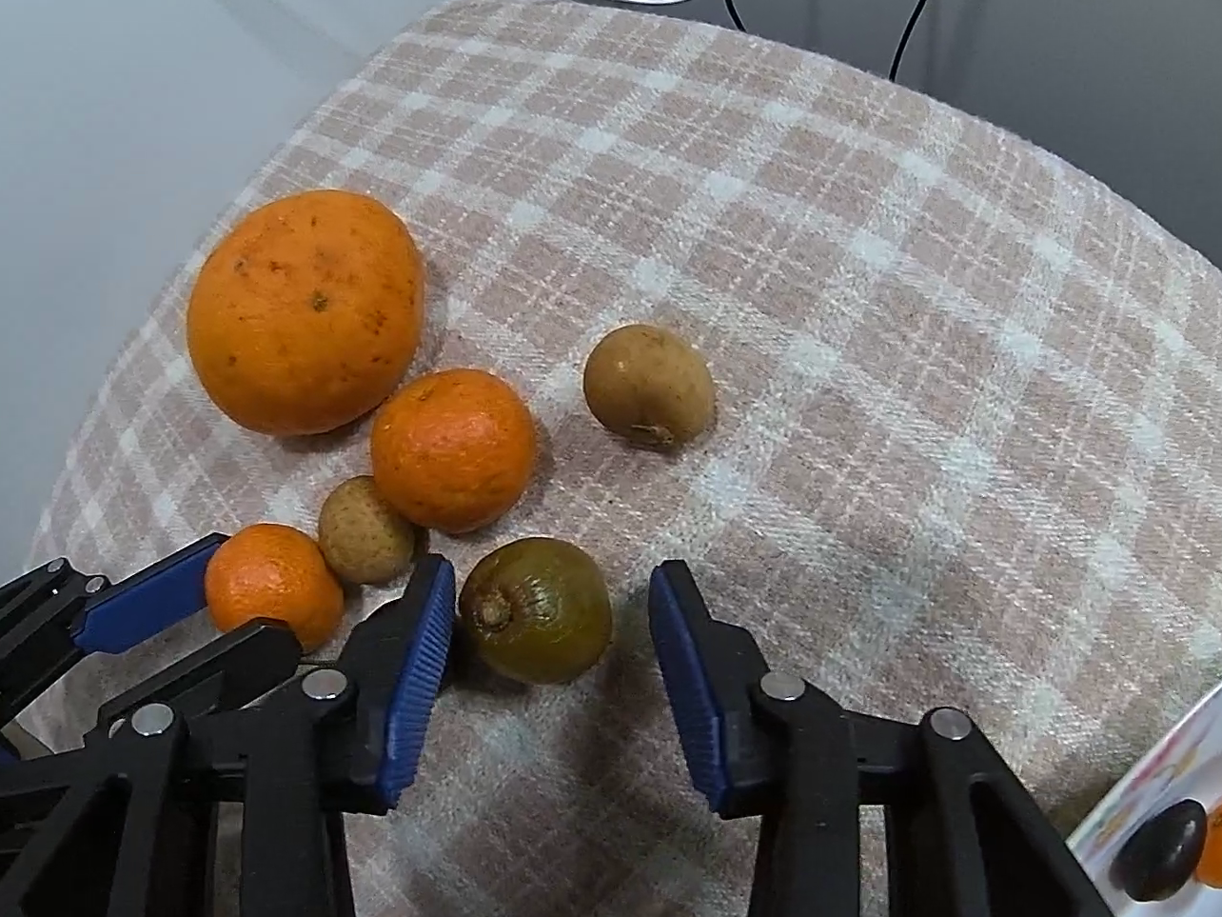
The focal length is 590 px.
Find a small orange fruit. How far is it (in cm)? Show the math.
Pixel: (454, 445)
Endpoints: (371, 451), (536, 451)
Size in pixels = 536 − 371 = 165 px
True size ≈ 3.8 cm
Distance = focal length × true size / size in pixels = 590 × 3.8 / 165 = 13.6 cm
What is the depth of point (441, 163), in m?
0.202
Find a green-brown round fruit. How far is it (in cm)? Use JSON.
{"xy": [533, 608], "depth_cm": 11.0}
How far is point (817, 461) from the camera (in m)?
0.125
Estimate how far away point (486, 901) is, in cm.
10.7
